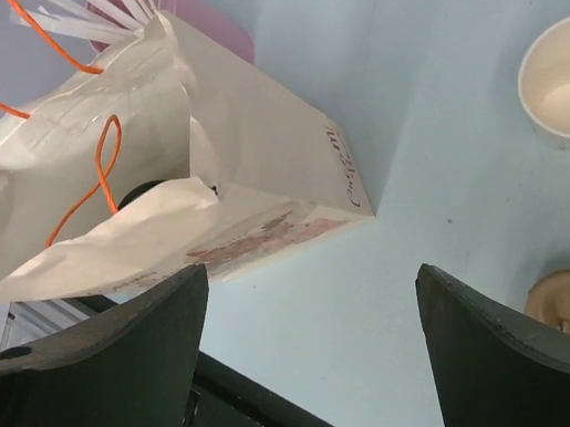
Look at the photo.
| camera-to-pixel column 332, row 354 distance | 0.47 meters. |
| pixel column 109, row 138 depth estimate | 0.36 meters. |
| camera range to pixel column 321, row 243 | 0.48 meters. |
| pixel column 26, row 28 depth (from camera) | 0.65 meters. |
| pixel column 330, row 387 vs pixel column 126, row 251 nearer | Pixel column 126, row 251. |
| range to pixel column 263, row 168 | 0.28 meters. |
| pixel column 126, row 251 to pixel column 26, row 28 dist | 0.54 meters. |
